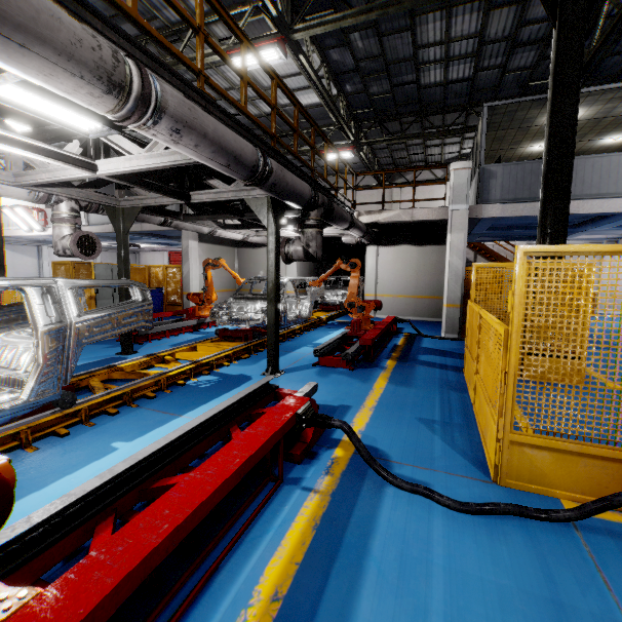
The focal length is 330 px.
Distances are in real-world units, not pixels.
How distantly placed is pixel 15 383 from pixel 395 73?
1383cm

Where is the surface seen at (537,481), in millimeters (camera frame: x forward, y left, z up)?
(3044, -2082, -1569)

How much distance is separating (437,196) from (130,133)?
65.7 ft

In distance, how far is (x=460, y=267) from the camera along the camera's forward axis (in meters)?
10.2

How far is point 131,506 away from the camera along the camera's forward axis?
267cm

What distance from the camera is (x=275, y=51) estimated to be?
8.43m

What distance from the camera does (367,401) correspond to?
514 centimetres

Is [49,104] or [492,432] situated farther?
[49,104]

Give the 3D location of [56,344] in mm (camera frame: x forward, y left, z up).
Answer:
(3697, 2852, -372)

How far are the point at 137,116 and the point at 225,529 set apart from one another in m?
3.37

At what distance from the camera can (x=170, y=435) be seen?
321cm

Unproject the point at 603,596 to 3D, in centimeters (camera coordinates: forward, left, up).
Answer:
(208, -182, -178)

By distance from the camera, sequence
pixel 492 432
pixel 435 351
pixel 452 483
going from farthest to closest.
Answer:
pixel 435 351 > pixel 492 432 > pixel 452 483

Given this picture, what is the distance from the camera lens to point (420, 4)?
724 centimetres

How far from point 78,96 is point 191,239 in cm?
1213

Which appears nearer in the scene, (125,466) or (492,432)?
(125,466)

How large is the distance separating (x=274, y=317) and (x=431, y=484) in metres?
3.91

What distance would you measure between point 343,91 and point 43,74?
13.3 m

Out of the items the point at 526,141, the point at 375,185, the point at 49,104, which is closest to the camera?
the point at 49,104

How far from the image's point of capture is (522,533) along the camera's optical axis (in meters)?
2.57

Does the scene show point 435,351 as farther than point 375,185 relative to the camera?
No

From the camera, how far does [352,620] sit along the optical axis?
1.91 metres

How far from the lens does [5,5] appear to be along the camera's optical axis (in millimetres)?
1795
